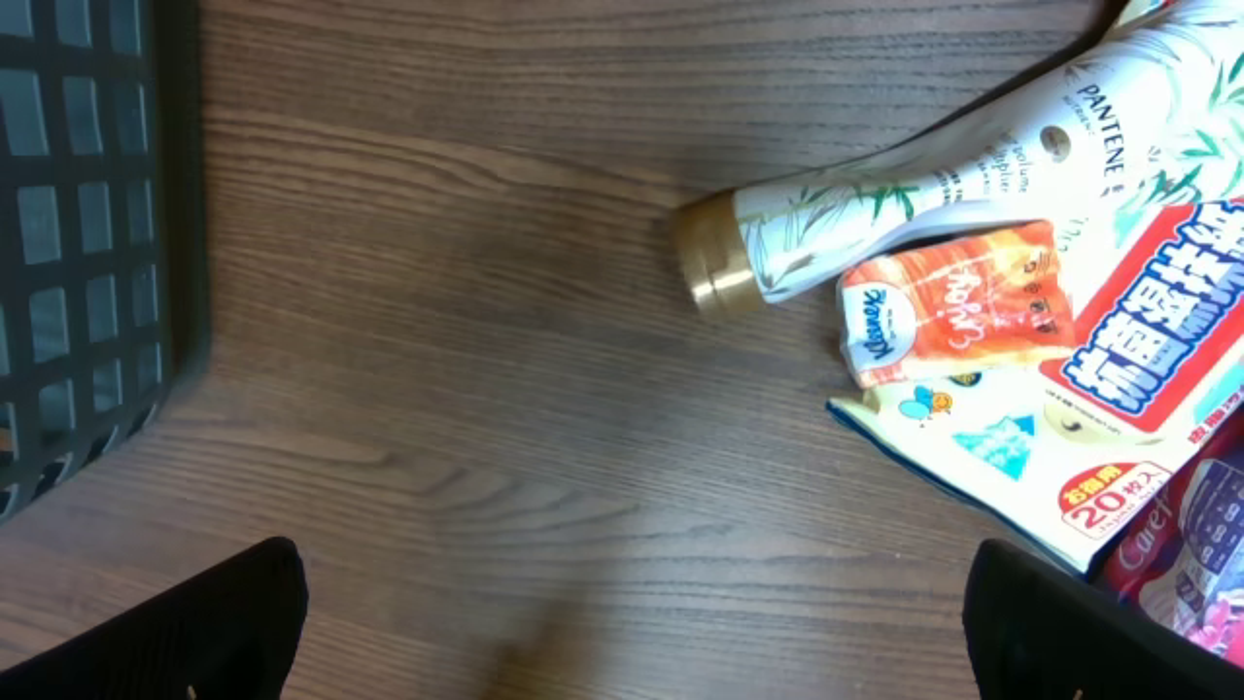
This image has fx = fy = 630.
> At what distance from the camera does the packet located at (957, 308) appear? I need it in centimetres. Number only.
23.3
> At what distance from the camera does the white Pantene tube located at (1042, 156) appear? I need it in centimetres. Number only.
20.2
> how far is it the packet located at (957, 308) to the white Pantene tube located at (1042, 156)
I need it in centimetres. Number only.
5.8
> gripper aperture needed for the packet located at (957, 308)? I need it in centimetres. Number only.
4.8
